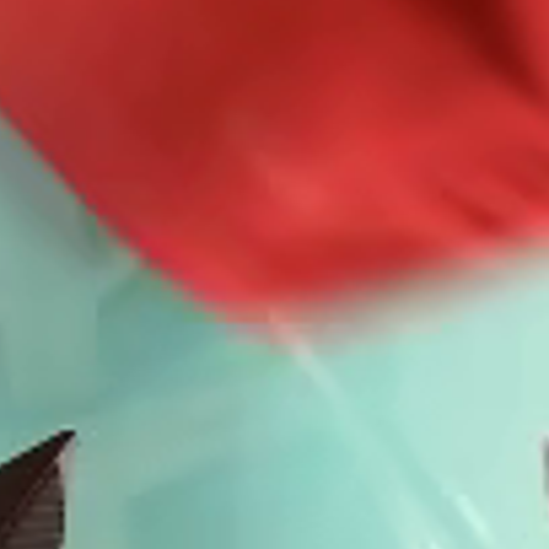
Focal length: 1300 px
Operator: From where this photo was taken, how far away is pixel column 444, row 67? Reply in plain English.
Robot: It's about 248 mm away.
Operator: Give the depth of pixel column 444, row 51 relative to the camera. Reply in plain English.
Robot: Depth: 246 mm.
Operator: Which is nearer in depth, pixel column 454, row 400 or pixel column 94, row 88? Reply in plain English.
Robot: Pixel column 94, row 88 is nearer the lens.
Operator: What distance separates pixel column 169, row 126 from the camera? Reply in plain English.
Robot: About 237 mm from the camera.
